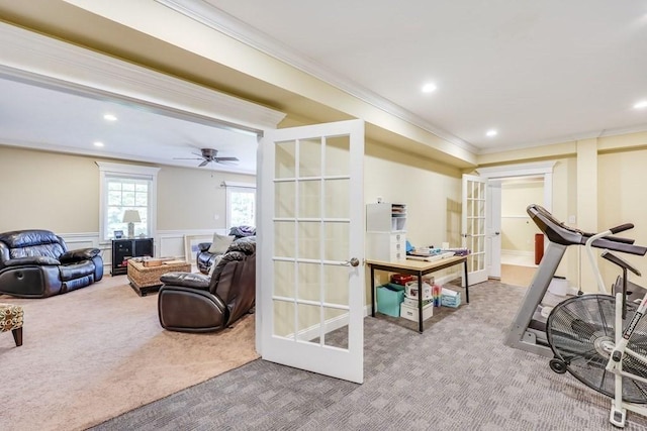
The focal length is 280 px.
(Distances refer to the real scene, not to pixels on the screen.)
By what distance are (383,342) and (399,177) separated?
2.34m

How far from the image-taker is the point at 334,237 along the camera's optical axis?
8.01 feet

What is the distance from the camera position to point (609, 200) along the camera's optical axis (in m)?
4.45

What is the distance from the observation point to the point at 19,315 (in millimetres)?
2674

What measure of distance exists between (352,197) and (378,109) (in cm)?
152

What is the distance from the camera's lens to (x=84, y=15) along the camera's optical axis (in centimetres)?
147

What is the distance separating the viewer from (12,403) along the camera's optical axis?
6.27 ft

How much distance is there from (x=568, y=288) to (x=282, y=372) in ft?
16.3

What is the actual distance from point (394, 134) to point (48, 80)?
307 cm

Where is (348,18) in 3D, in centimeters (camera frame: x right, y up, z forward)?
(16, 131, 189)

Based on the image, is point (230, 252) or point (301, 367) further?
point (230, 252)

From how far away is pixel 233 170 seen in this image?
792 cm

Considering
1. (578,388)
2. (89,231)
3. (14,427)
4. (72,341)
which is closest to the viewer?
(14,427)

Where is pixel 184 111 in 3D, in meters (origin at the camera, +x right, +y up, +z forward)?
(-1.02, 0.76, 2.08)

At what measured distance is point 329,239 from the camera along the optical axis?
2.46m

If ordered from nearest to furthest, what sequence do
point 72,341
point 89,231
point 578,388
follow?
1. point 578,388
2. point 72,341
3. point 89,231

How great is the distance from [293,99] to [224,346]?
240 cm

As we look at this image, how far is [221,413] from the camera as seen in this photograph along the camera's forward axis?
1.83m

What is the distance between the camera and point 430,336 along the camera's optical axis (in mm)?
2977

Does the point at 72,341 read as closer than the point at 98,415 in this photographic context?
No

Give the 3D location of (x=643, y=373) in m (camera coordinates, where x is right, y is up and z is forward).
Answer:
(2.08, -1.03, 1.85)

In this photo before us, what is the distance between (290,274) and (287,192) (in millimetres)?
727
